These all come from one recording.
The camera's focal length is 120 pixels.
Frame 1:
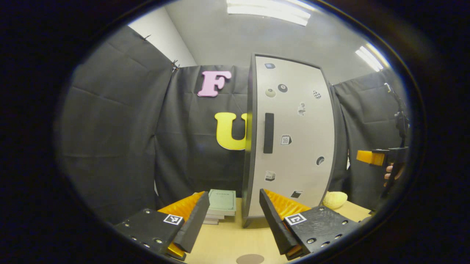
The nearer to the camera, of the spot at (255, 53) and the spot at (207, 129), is the spot at (255, 53).
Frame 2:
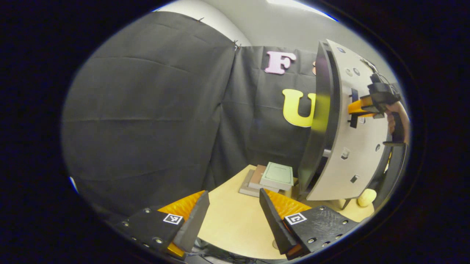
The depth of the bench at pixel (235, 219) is 36.6 centimeters.
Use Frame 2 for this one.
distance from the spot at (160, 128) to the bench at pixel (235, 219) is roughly 69.4 centimeters
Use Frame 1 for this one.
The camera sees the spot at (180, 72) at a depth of 101.0 centimeters.
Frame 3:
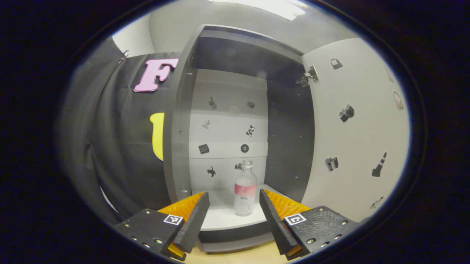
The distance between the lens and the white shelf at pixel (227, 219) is 25.9 centimeters.
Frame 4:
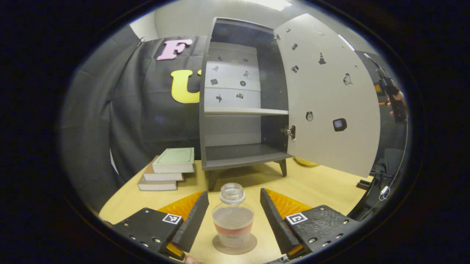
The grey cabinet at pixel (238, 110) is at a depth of 39.7 centimeters.
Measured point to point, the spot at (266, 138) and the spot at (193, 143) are 50.8 centimeters apart.
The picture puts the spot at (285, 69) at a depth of 44.0 centimeters.
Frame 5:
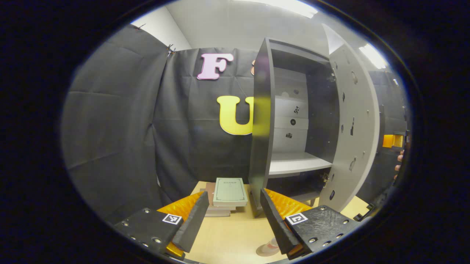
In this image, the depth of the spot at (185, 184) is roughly 84.1 centimeters.
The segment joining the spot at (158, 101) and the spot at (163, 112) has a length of 11.7 centimeters.
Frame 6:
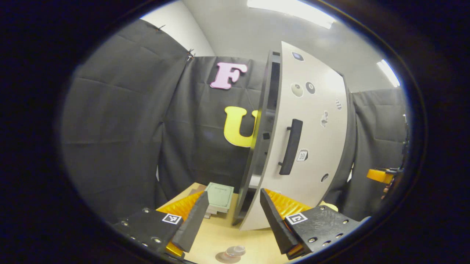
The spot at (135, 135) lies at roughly 61.0 centimeters from the camera.
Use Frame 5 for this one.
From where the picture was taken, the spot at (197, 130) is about 82.7 centimeters away.
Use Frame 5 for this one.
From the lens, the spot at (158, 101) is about 77.5 centimeters away.
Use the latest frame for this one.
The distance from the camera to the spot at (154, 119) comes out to 77.1 centimeters.
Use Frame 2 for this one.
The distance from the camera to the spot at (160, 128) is 61.9 centimeters.
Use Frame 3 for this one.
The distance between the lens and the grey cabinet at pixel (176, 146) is 19.8 centimeters.
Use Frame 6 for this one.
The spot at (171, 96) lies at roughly 90.8 centimeters from the camera.
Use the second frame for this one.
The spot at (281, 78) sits 85.2 centimeters from the camera.
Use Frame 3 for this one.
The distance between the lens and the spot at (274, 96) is 51.2 centimeters.
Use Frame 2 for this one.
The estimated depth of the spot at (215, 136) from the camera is 101.8 centimeters.
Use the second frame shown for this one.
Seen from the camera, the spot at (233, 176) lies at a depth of 102.6 centimeters.
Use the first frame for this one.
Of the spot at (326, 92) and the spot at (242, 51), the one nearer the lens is the spot at (326, 92).
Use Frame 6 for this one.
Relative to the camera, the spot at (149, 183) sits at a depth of 69.3 centimeters.
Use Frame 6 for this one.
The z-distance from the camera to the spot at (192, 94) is 91.8 centimeters.
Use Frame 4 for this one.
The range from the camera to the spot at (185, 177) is 52.8 centimeters.
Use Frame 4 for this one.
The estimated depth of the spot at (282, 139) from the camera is 53.4 centimeters.
